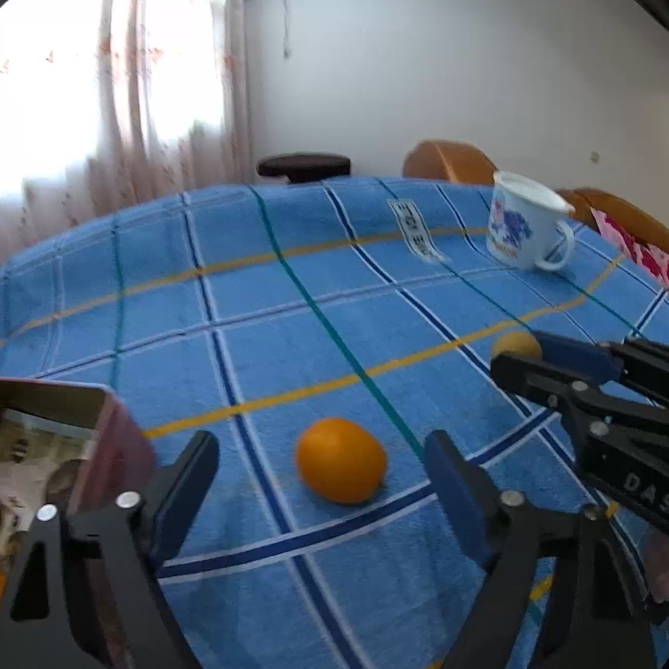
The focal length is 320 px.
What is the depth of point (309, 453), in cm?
12.5
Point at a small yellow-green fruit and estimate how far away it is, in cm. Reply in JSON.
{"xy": [519, 342], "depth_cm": 13.0}
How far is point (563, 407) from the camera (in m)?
0.092
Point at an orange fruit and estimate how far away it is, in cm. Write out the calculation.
Position in the image: (339, 458)
Edges: (298, 440), (381, 481)
Size in pixels = √((381 - 298)² + (481 - 440)²) = 93 px
Physical size ≈ 3.9 cm
Depth = focal length · physical size / size in pixels = 320 · 3.9 / 93 = 13.4 cm
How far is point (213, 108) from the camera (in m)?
1.427
